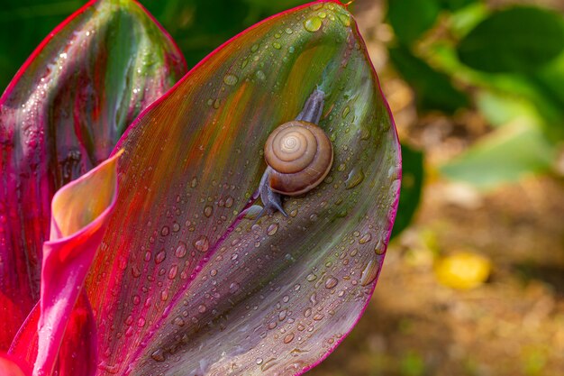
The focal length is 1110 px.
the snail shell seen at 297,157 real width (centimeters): 2.3
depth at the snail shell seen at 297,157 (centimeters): 32.7
